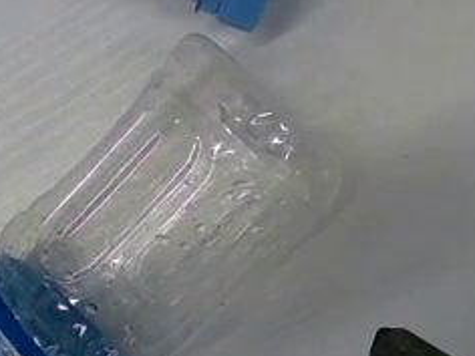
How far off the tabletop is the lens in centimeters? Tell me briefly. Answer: The lens's height over the tabletop is 26.6 cm.
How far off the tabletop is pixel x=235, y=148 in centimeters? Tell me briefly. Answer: Measured up from the tabletop, pixel x=235, y=148 is at 0.0 cm.
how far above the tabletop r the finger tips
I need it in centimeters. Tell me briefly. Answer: To bring its tips level with the tabletop, the hand must descend 11.9 cm.
